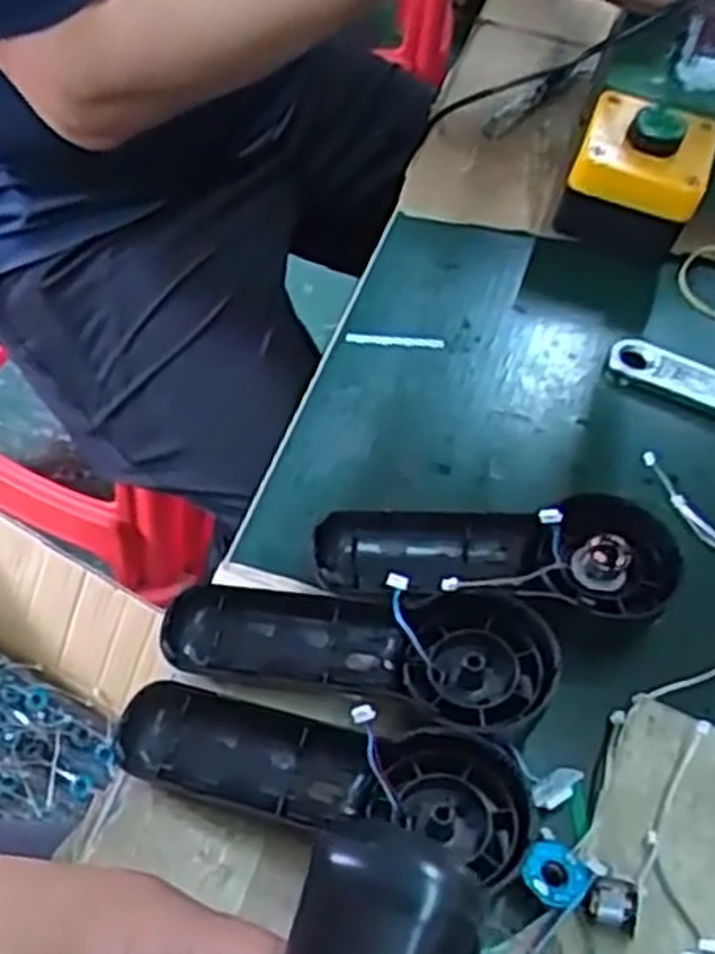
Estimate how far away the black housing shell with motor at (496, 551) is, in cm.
41.9
